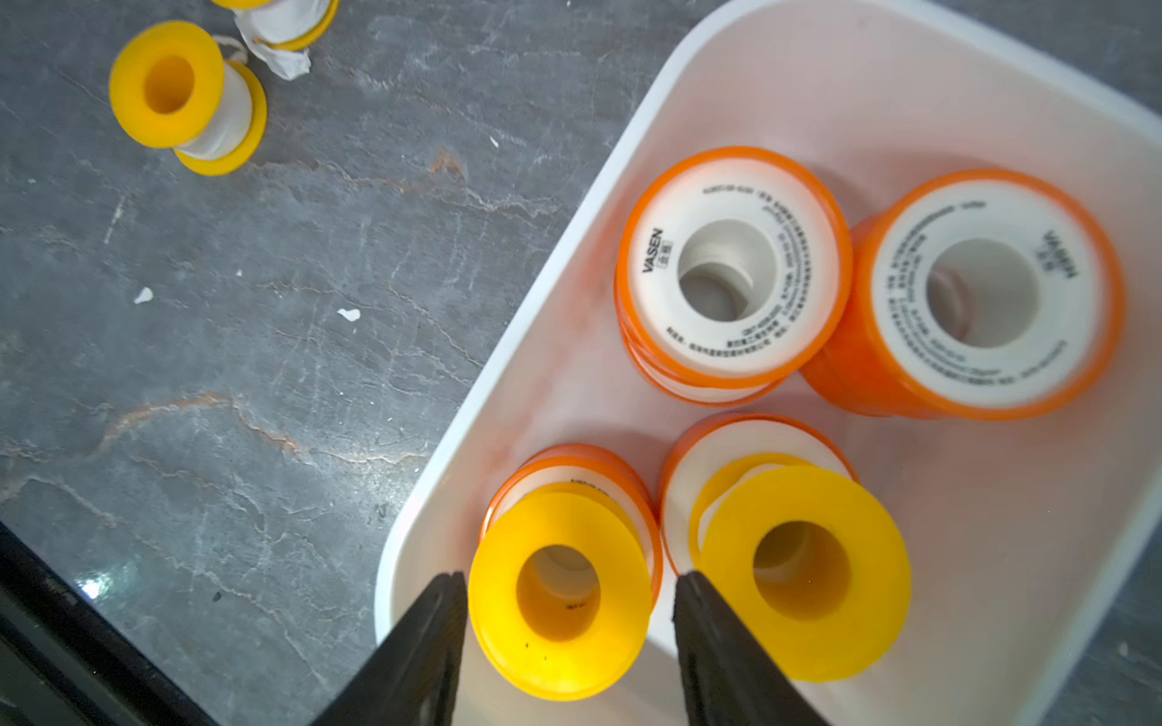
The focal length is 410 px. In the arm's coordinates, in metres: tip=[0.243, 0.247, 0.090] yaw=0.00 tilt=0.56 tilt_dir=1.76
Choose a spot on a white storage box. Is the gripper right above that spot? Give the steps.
White storage box: pixel (503, 377)
Spot straight below the gripper: (584, 541)
Error right in the image ≈ -0.024 m
Error up in the image ≈ 0.048 m
Image right, in the arm's axes = (cos(yaw), sin(yaw)) = (cos(0.00), sin(0.00)) = (1.000, 0.000)
Image up, in the arm's axes = (-sin(yaw), cos(yaw)) = (0.000, 1.000)
Move = error right × image right + error up × image up = -0.024 × (1.000, 0.000) + 0.048 × (0.000, 1.000) = (-0.024, 0.048) m
Goal = tip + move = (0.243, 0.247) + (-0.024, 0.048) = (0.219, 0.295) m
Length of the move = √((-0.024)² + 0.048²) = 0.054 m
Lined up (within 0.02 m)? 0.054 ≥ 0.02, so no
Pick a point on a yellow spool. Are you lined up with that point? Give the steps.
Yellow spool: pixel (566, 665)
Spot straight below the gripper: (584, 541)
Error right in the image ≈ -0.005 m
Error up in the image ≈ -0.034 m
Image right, in the arm's axes = (cos(yaw), sin(yaw)) = (cos(0.00), sin(0.00)) = (1.000, 0.000)
Image up, in the arm's axes = (-sin(yaw), cos(yaw)) = (0.000, 1.000)
Move = error right × image right + error up × image up = -0.005 × (1.000, 0.000) + (-0.034) × (0.000, 1.000) = (-0.005, -0.034) m
Goal = tip + move = (0.243, 0.247) + (-0.005, -0.034) = (0.238, 0.213) m
Length of the move = √((-0.005)² + (-0.034)²) = 0.034 m
Lined up (within 0.02 m)? 0.034 ≥ 0.02, so no
